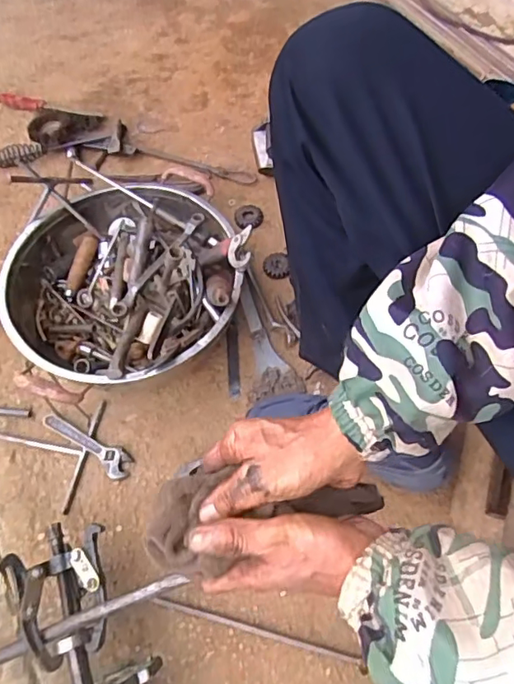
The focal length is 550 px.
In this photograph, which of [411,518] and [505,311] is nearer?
[505,311]

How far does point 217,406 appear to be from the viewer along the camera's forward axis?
81.6cm

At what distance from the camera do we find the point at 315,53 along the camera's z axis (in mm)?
375

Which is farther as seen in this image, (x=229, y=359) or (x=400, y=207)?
(x=229, y=359)

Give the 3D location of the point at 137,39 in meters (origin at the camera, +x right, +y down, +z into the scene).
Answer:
(-0.291, -0.741, 1.295)

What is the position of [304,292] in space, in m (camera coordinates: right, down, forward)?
(0.053, -0.056, 0.593)

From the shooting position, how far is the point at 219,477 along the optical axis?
1.444 ft

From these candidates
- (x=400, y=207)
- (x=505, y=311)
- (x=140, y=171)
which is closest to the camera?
(x=505, y=311)

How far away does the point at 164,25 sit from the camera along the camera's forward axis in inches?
52.27

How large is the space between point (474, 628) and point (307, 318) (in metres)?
0.362

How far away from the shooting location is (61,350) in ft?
2.658

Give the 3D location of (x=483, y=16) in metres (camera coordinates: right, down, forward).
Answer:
(0.559, -0.803, 1.232)

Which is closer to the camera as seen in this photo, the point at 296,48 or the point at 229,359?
the point at 296,48

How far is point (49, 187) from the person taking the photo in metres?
0.799

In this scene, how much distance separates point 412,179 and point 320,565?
11.14 inches

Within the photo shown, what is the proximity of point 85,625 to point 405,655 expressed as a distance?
0.416m

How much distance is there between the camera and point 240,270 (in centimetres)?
75.1

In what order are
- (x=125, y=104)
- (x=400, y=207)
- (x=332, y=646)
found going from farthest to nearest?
(x=125, y=104) → (x=332, y=646) → (x=400, y=207)

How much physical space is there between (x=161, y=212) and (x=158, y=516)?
515 mm

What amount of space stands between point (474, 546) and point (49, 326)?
2.192 feet

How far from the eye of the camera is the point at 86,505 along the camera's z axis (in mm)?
787

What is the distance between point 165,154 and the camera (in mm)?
1067

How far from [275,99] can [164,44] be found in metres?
1.052
